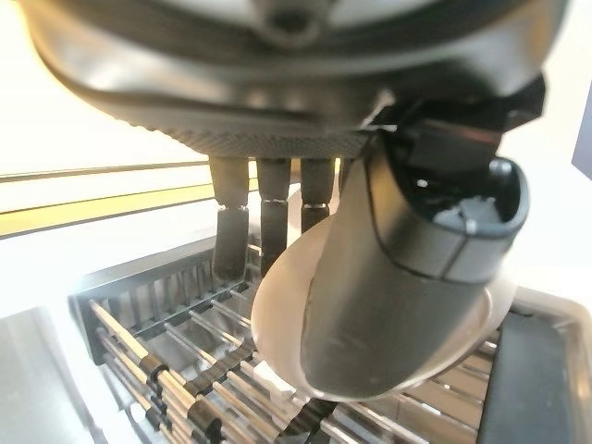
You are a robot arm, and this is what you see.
> Checking: how far is the spot at (399, 324) from my camera right now in centimeters? Answer in JSON.
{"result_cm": 6.9}
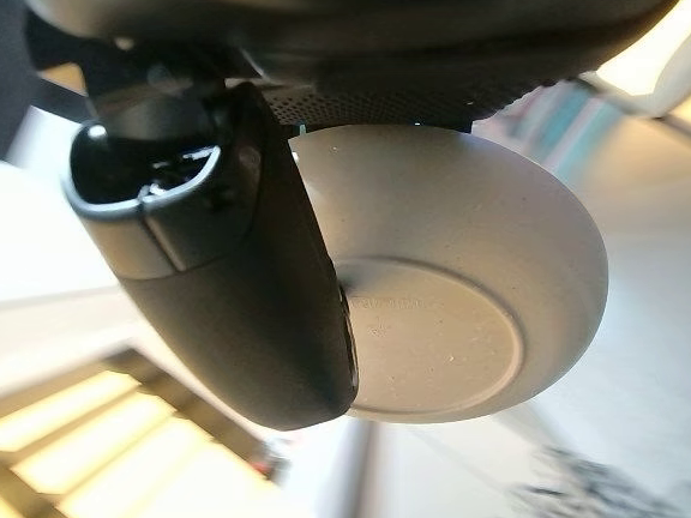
> Checking: how far is the spot at (248, 23) from my camera right now in centimeters? Answer in JSON.
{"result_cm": 5.0}
